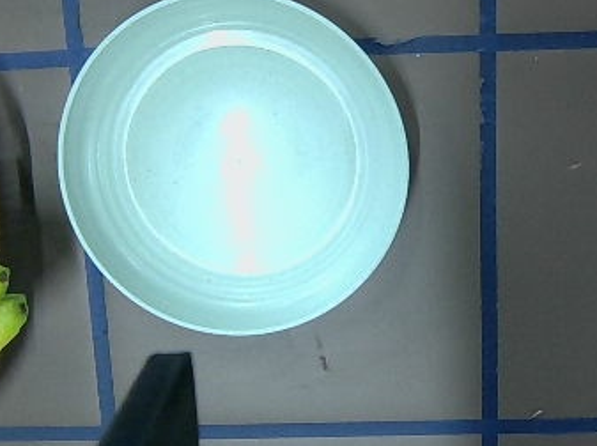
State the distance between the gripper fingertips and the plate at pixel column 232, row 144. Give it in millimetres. Distance is 341 millimetres.
